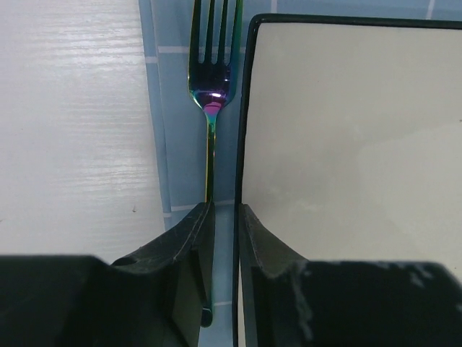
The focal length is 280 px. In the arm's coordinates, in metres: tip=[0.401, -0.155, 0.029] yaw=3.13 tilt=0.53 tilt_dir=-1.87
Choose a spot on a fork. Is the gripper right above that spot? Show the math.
Fork: pixel (212, 81)
Going straight down, the gripper lands at: (221, 193)
Offset right in the image ≈ -0.005 m
Offset up in the image ≈ 0.062 m
Image right, in the arm's axes = (cos(yaw), sin(yaw)) = (cos(3.13), sin(3.13)) = (-1.000, 0.012)
Image up, in the arm's axes = (-sin(yaw), cos(yaw)) = (-0.012, -1.000)
Move = offset right × image right + offset up × image up = -0.005 × (-1.000, 0.012) + 0.062 × (-0.012, -1.000) = (0.004, -0.062) m
New position = tip + move = (0.401, -0.155) + (0.004, -0.062) = (0.405, -0.217) m
Distance to move = √(0.004² + (-0.062)²) = 0.062 m
Lined up (within 0.02 m)? 0.062 ≥ 0.02, so no
